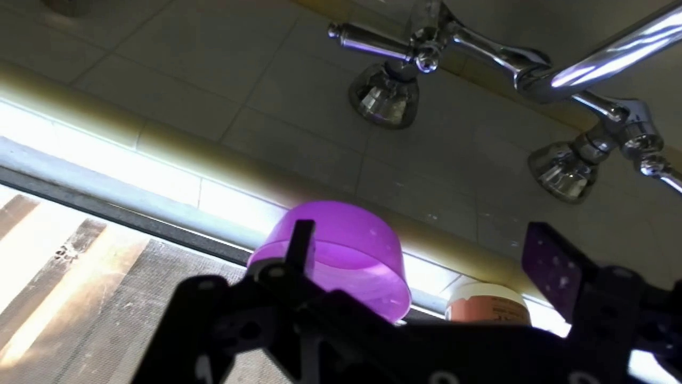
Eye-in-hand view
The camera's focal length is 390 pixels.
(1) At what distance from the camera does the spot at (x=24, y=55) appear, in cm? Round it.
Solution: Around 28 centimeters.
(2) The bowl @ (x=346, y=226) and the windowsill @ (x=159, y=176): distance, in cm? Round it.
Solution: Straight line: 16 centimeters.
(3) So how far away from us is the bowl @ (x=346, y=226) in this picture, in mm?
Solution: Around 257 millimeters.
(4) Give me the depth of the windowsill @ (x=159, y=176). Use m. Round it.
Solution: It's 0.30 meters away.
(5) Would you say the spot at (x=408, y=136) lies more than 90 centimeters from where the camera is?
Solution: no
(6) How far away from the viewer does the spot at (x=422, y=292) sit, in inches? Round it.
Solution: 14 inches from the camera.
